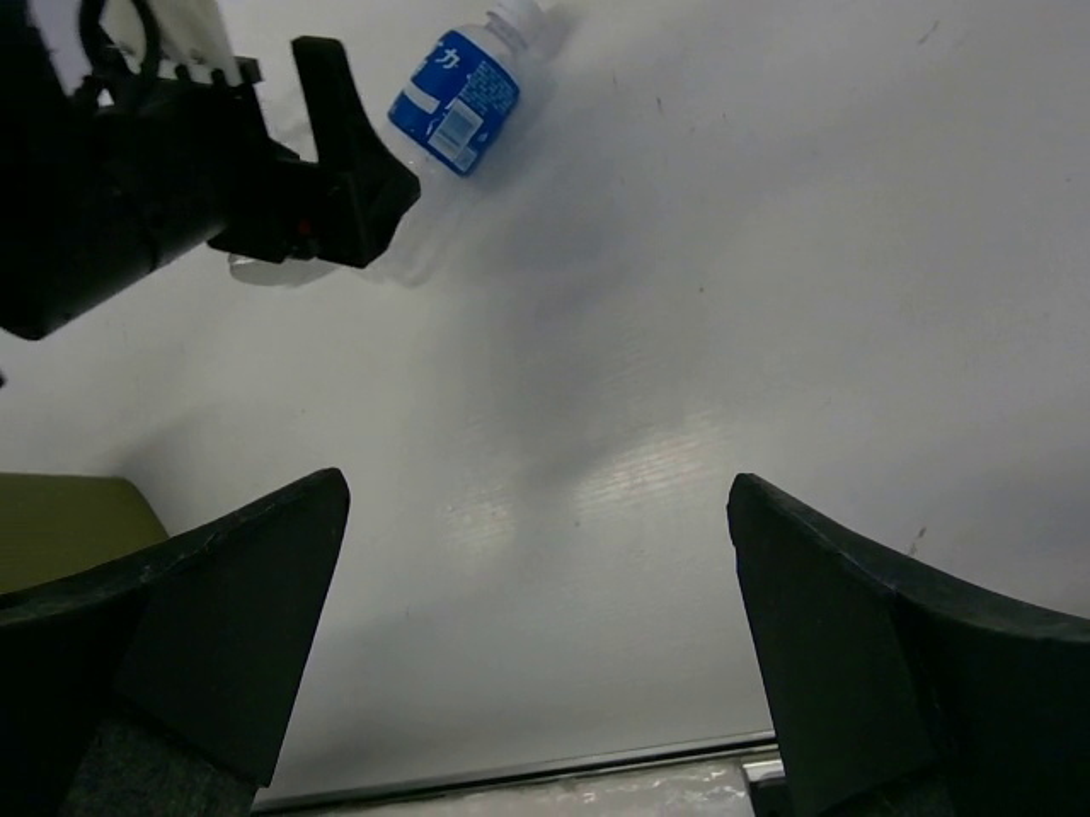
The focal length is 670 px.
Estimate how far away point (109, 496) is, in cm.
55.8
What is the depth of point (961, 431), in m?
0.329
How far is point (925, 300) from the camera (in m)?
0.337
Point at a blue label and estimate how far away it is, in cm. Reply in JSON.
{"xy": [460, 97], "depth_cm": 40.1}
